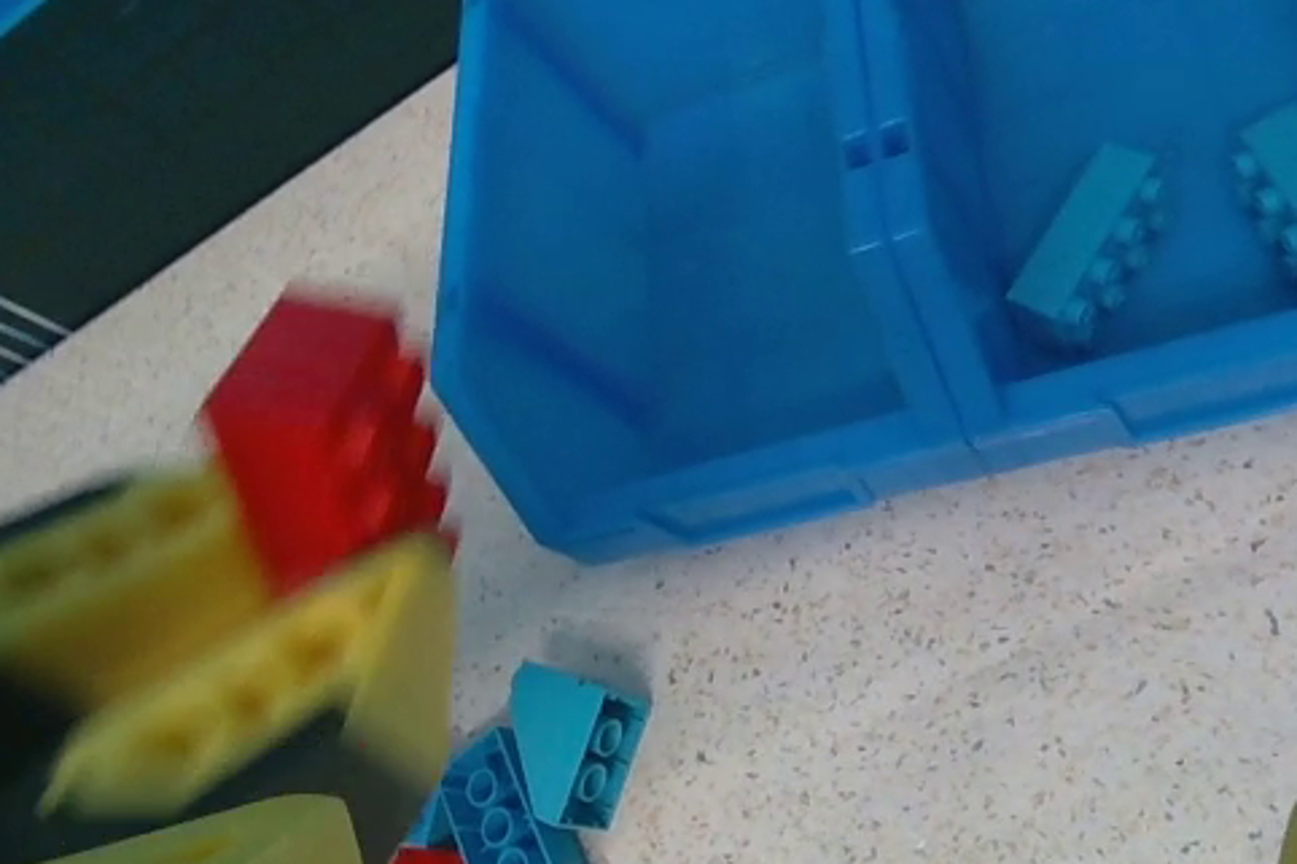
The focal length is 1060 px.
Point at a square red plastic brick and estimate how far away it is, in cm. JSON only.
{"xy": [316, 421], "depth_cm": 15.6}
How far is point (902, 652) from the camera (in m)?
0.352
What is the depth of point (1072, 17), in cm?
41.1
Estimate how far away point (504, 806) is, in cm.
36.8
